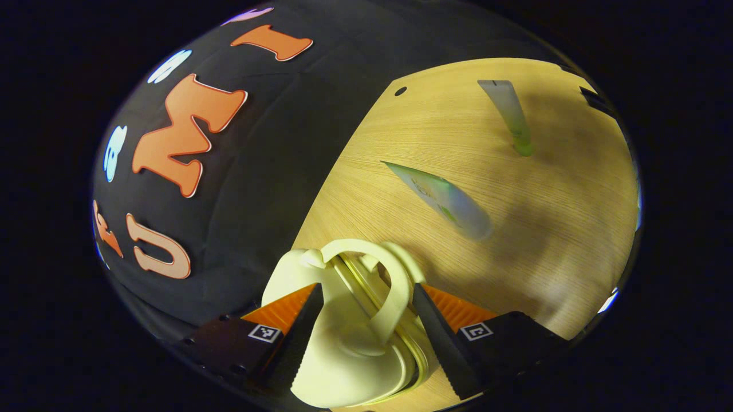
camera to pixel (420,121) distance pls
Measure in millimetres. Leave out the unit.
Answer: 351
Any idea how far pixel (291,87) is from pixel (306,115) (millimetres)? Leave out the unit.
Answer: 111
Compute the norm of the vector from pixel (420,121) to pixel (509,294). Measure in millimetres. Leave out the unit.
Answer: 397
Let me know the depth of pixel (273,261). Measure in millimetres. Leave out the unit.
Answer: 570
Does the gap between the lens and pixel (291,87) exceed 900mm?
Answer: no
Pixel (509,294) is how far from the camera (millimetres)? Leave out the unit.
Answer: 129
What's the depth to pixel (224,240) (millimetres)? Leave out the unit.
Answer: 457
